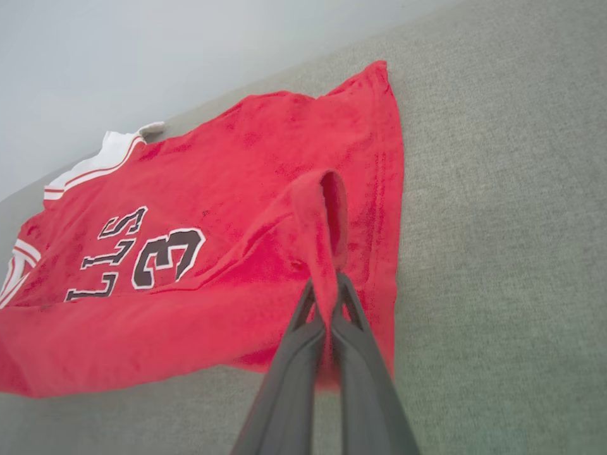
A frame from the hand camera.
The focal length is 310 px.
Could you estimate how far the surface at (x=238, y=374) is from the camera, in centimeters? 19.3 centimeters
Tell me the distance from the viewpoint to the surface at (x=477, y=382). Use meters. 0.141 meters
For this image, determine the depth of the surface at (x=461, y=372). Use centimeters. 14.5 centimeters
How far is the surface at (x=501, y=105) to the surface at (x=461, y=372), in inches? 6.9 inches
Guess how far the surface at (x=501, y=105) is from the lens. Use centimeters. 20.3 centimeters
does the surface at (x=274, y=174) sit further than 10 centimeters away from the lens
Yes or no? Yes
